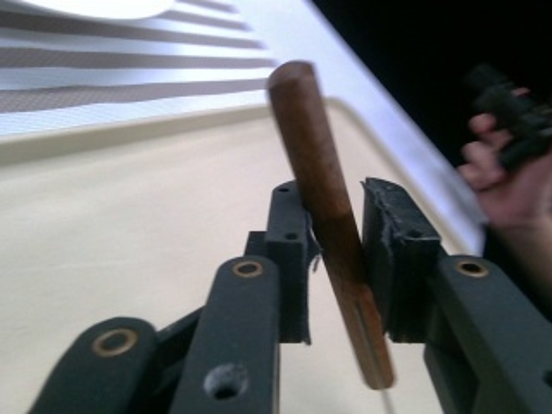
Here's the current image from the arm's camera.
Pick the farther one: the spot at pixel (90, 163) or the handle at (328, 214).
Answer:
The spot at pixel (90, 163).
